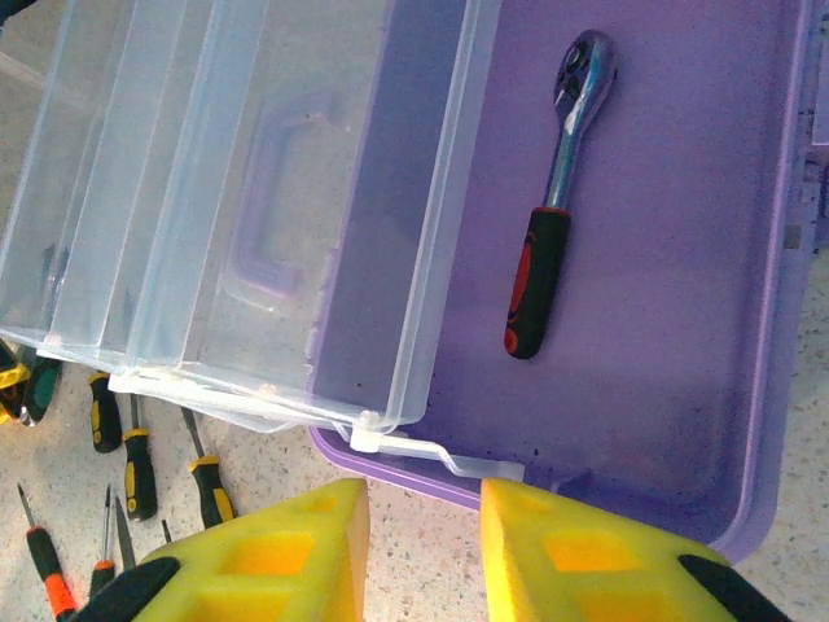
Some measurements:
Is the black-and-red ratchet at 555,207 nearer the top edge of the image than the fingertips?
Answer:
Yes.
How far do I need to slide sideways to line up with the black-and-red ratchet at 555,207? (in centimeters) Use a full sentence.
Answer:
The left/right gap between the gripper fingers and the black-and-red ratchet at 555,207 measures 6.0 centimeters right.
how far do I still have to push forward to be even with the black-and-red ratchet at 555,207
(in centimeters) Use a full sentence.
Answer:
The axial distance from the jaws to the black-and-red ratchet at 555,207 is 15.7 centimeters.
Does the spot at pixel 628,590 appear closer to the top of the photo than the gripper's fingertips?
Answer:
No.
